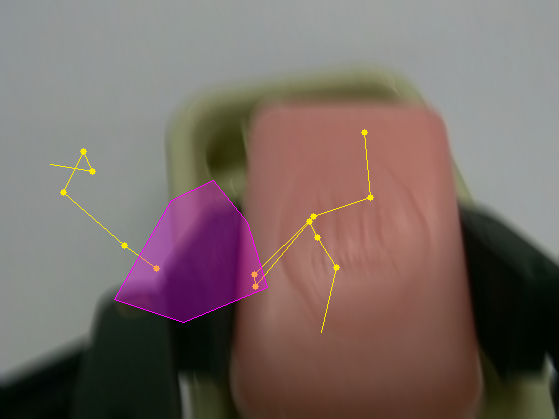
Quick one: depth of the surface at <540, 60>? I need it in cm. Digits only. 16.8
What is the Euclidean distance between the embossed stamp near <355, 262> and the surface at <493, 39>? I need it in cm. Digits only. 16.4
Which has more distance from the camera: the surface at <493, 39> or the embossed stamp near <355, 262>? surface at <493, 39>
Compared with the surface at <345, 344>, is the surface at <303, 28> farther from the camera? yes
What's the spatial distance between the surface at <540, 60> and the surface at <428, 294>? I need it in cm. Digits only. 16.1
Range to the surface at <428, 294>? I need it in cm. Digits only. 7.0
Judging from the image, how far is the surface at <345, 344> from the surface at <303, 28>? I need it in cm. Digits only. 16.1
